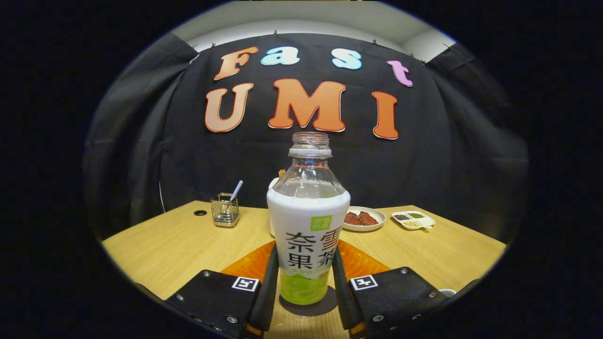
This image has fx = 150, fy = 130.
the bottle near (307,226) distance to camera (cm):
9
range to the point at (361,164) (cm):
68
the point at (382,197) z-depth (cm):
71
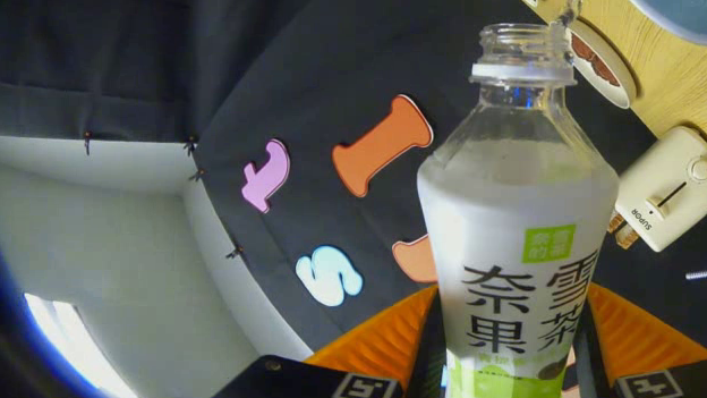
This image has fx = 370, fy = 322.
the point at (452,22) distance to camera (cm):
78
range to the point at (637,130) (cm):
56
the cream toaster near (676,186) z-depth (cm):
32
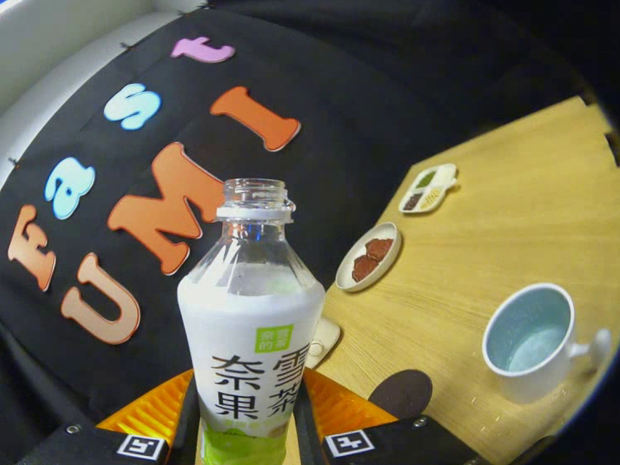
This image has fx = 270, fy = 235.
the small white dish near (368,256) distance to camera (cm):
62
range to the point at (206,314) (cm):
8
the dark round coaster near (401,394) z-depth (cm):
28
